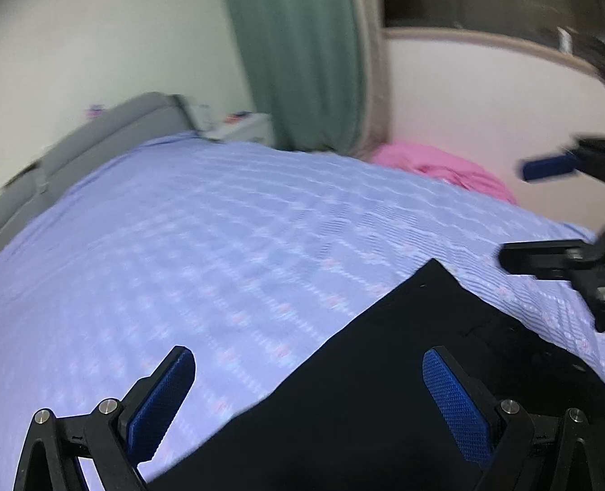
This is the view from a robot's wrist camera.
1. How much greater is the camera distance to the spot at (384, 109) than to the bed at (186, 251)?
29.0 inches
2. How much greater is the camera distance to the spot at (120, 230) than to the spot at (268, 452)?
18.5 inches
3. How much greater is the camera distance to the spot at (312, 86) than to the spot at (320, 177)?
28.5 inches
4. How much greater is the camera distance to the spot at (201, 119) than to the spot at (344, 435)?
58.5 inches
5. Any idea how far the spot at (312, 86) is from the spot at (384, 109)?
16.8 inches
6. Report the point-to-point distance between the spot at (344, 435) and the bed at (186, 251).
17.4 inches
7. I need the actual distance from the spot at (201, 119) to the spot at (268, 452), not the on-screen one.
77.1 inches
